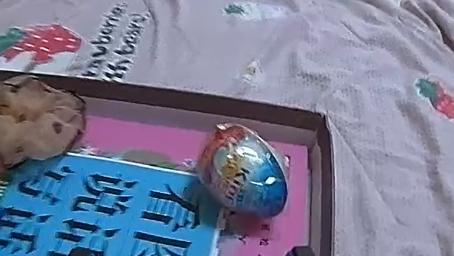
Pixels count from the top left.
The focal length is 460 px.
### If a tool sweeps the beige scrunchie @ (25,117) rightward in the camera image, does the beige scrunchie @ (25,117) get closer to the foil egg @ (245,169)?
yes

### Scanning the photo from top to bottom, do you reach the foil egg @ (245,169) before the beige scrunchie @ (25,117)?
no

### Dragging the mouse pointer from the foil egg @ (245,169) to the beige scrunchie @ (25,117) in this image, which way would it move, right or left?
left

